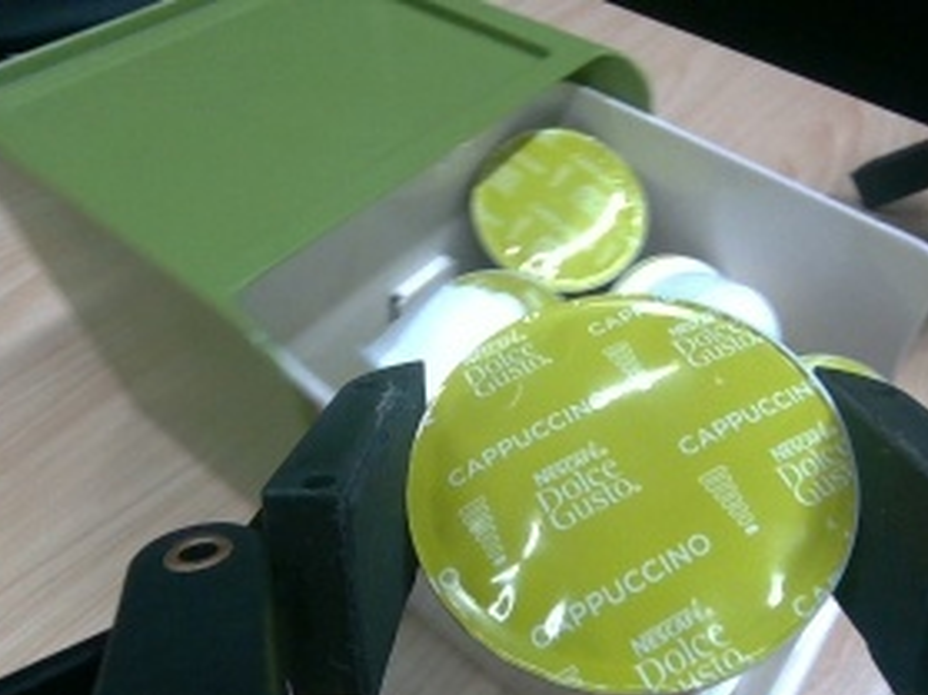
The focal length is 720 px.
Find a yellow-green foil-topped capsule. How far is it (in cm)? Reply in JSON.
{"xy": [633, 483], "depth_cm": 7.8}
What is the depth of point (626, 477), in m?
0.078
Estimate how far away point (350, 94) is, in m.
0.200
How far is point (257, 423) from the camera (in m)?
0.179
